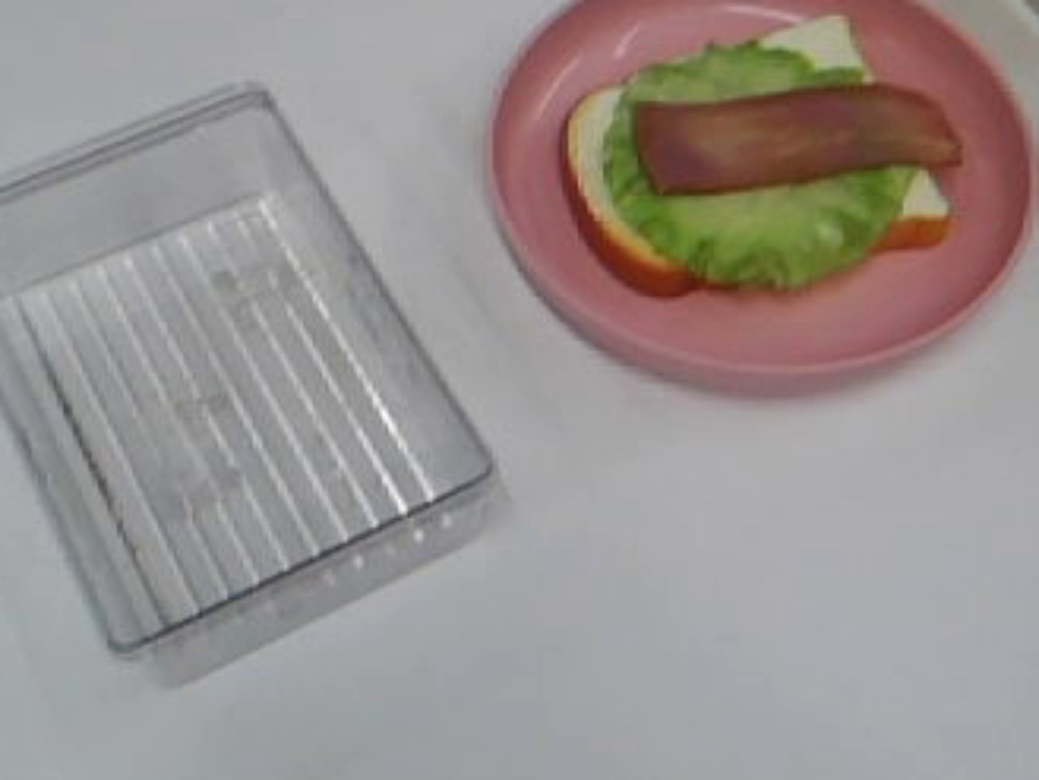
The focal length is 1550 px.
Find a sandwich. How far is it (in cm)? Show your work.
Pixel: (746, 165)
Endpoints: (580, 222), (938, 109)
Size in the image = sqrt((938 - 580)^2 + (222 - 109)^2) = 375 px
Actual size: about 14.6 cm
Distance from the camera = focal length * actual size / size in the image = 1550 * 14.6 / 375 = 60.3 cm
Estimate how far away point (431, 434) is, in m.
0.56
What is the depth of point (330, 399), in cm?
56.8
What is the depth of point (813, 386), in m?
0.56
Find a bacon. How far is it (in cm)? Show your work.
Pixel: (828, 131)
Endpoints: (640, 150), (948, 125)
Size in the image = sqrt((948 - 640)^2 + (150 - 125)^2) = 309 px
Actual size: about 12.0 cm
Distance from the camera = focal length * actual size / size in the image = 1550 * 12.0 / 309 = 60.2 cm
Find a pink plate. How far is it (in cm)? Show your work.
Pixel: (731, 339)
Endpoints: (491, 173), (1034, 173)
Size in the image = 1034 - 491 = 543 px
Actual size: about 20.7 cm
Distance from the camera = focal length * actual size / size in the image = 1550 * 20.7 / 543 = 59.1 cm
